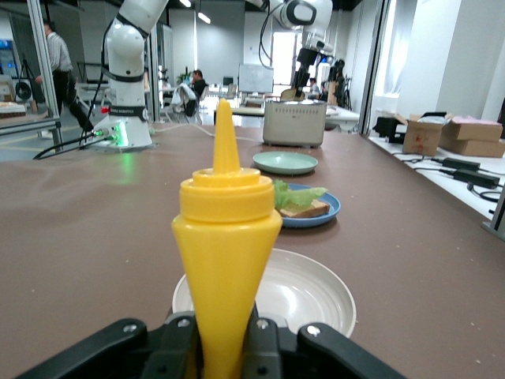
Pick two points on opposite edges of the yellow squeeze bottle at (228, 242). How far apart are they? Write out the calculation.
Actual size ≈ 3.6 cm
Opposite edges: (172, 227), (269, 254)
Apparent size = √((269 − 172)² + (254 − 227)²) = 101 px
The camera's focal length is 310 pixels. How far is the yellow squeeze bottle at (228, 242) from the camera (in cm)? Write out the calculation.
Distance from the camera = focal length × actual size ÷ apparent size = 310 × 3.6 ÷ 101 = 11.0 cm
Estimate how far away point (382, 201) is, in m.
0.711
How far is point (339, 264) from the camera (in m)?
0.450
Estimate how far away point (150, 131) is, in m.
1.352
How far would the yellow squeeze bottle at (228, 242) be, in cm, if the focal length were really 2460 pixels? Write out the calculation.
Distance from the camera = focal length × actual size ÷ apparent size = 2460 × 3.6 ÷ 101 = 87.7 cm
